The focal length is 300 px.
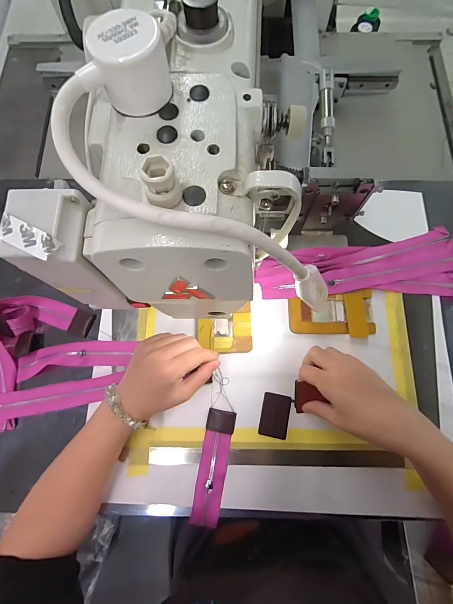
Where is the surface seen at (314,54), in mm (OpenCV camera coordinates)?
(141, -397, 485)

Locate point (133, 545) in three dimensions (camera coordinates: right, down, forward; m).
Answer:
(-0.337, 0.880, 1.092)

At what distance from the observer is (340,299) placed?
41.6 cm

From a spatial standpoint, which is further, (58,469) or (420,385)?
(420,385)

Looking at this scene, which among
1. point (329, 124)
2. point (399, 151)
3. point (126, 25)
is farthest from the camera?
point (399, 151)

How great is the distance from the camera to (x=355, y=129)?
0.49m

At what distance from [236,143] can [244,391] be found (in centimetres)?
29.8

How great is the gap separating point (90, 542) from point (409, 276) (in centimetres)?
65.8

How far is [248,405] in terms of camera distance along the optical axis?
1.264 ft

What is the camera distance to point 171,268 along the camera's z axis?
7.34 inches

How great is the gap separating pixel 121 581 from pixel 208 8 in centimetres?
147.4

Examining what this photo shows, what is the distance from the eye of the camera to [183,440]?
0.38 m

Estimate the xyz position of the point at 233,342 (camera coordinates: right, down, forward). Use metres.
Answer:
(0.009, 0.054, 0.401)

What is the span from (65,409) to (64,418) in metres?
0.01

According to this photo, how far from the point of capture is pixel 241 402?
0.39m

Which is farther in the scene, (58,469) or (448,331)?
(448,331)

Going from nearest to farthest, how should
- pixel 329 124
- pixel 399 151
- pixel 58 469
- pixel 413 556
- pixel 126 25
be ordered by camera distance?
pixel 126 25
pixel 58 469
pixel 329 124
pixel 399 151
pixel 413 556

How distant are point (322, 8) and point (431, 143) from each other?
1.031 ft

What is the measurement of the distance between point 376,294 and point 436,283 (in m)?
0.09

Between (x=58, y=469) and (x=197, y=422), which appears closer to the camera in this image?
(x=58, y=469)

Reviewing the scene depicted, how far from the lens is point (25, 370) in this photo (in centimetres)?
40.1

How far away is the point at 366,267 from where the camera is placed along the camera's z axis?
411mm

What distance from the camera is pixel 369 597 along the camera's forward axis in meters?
0.41
